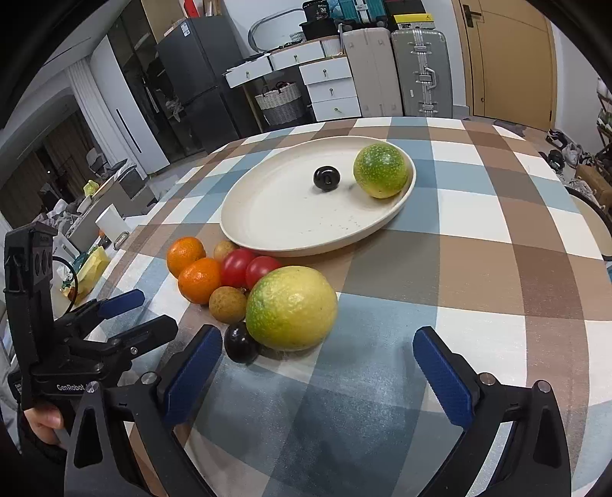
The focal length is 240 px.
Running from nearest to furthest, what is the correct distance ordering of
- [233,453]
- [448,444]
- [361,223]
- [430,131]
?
1. [448,444]
2. [233,453]
3. [361,223]
4. [430,131]

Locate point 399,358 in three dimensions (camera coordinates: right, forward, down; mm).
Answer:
(51, 131, 59)

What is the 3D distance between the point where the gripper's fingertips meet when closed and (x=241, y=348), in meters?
0.056

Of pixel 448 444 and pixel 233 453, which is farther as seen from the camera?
pixel 233 453

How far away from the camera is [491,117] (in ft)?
4.941

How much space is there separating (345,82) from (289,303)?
190.5cm

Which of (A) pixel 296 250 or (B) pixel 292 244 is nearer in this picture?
(A) pixel 296 250

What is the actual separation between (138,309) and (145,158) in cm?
389.5

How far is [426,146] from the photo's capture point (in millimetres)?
286

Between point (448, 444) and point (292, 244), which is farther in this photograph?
point (292, 244)

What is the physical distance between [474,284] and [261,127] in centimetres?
246.1

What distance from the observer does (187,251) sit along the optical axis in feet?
0.677

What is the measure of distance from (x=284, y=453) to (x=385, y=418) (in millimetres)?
66

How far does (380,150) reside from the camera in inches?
7.51

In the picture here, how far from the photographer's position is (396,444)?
0.322 ft

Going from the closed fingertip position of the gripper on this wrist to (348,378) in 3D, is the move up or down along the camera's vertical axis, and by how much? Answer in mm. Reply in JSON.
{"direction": "down", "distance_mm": 34}

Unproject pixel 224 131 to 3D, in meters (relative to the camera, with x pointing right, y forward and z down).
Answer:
(-0.966, 2.023, -1.385)

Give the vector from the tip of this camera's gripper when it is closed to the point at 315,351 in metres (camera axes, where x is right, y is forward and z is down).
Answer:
(-0.002, 0.021, 0.022)

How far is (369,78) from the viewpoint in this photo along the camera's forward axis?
1262mm

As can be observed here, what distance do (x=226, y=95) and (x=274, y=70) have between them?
0.560 m

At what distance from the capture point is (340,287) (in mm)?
177

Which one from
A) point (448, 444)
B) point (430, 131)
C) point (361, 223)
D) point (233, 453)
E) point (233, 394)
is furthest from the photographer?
point (430, 131)

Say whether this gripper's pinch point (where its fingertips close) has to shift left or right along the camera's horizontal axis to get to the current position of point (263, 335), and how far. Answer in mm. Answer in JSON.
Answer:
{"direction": "left", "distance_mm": 31}

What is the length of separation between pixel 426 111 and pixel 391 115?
0.291 meters

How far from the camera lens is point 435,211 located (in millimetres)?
201

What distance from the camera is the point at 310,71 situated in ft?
4.530

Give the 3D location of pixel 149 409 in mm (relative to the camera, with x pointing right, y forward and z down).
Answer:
(-51, 47, 44)
